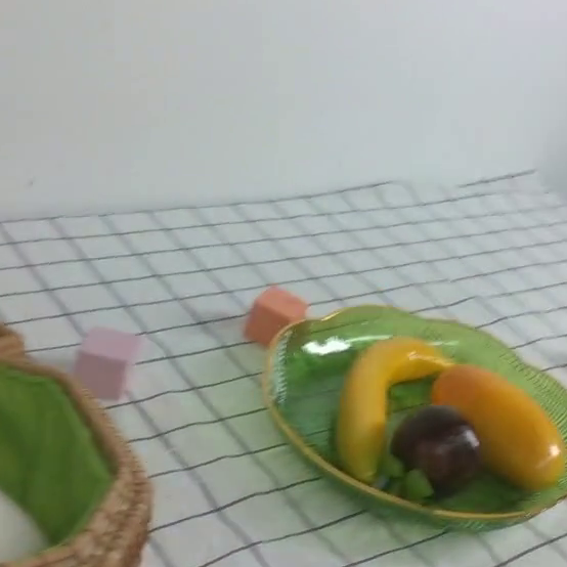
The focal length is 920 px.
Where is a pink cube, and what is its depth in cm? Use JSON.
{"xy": [110, 347], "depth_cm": 64.5}
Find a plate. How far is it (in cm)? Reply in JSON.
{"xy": [314, 349], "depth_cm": 71.7}
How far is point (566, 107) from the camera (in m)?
1.175
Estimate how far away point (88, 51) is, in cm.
79.1
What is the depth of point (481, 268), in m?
0.966
